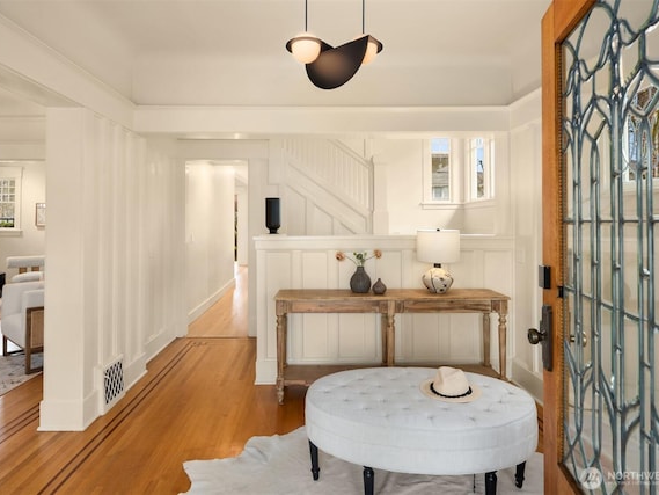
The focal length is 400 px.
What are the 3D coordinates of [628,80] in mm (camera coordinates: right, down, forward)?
(722, -404, 996)

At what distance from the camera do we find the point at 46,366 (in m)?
2.85

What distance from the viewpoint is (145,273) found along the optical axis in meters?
4.09

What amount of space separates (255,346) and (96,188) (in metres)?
2.67

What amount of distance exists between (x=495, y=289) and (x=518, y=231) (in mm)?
584

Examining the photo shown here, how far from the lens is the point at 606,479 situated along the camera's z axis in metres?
1.07

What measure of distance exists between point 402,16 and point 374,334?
2.69 metres

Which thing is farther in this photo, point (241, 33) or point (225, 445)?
point (241, 33)

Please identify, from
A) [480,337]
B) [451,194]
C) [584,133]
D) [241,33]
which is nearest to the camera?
[584,133]

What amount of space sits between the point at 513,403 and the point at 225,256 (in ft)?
23.5

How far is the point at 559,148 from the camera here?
52.1 inches

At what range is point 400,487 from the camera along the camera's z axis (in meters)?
2.18

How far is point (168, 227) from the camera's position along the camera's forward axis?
486 cm

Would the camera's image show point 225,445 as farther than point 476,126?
No

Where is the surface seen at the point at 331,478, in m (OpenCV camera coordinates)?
(0.01, 1.29, 2.25)

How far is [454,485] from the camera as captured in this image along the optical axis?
221cm

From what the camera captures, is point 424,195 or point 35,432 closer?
point 35,432

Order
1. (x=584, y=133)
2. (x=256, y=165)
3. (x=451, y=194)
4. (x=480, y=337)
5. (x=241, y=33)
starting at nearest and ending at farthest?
(x=584, y=133), (x=241, y=33), (x=480, y=337), (x=256, y=165), (x=451, y=194)

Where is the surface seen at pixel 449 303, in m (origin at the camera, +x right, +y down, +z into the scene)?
(1.00, 0.46, 3.38)

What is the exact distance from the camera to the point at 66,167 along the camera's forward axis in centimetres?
283

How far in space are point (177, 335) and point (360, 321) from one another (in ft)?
8.75

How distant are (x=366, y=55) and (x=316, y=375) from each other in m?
2.55

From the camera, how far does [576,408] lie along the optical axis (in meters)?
1.25
